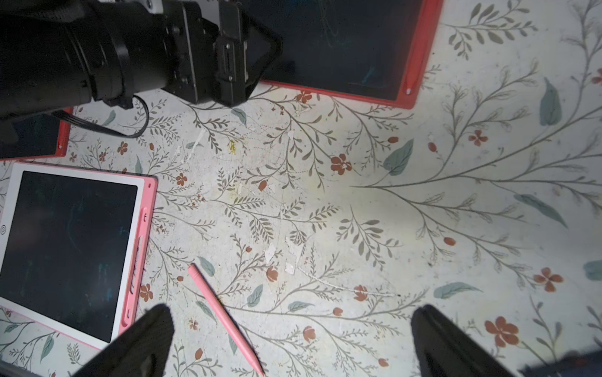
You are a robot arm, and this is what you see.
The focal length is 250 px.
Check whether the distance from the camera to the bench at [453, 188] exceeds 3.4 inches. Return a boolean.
true
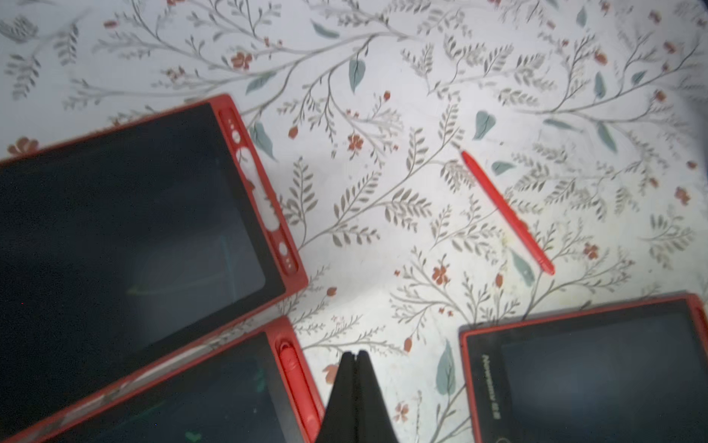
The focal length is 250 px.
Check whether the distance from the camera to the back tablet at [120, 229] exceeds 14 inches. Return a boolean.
false
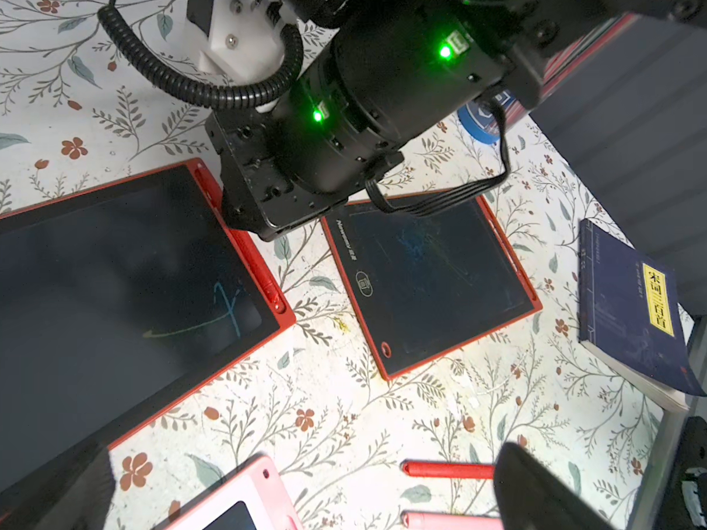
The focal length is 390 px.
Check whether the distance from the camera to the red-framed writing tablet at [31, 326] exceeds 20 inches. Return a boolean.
false
